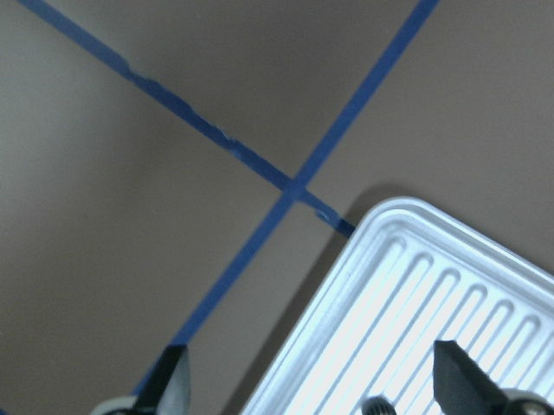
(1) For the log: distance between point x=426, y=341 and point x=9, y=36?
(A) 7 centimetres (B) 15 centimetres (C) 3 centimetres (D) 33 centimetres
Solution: D
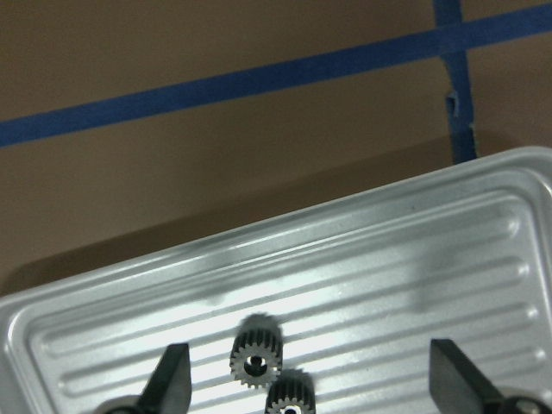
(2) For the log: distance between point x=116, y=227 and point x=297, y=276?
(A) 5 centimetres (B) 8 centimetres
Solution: B
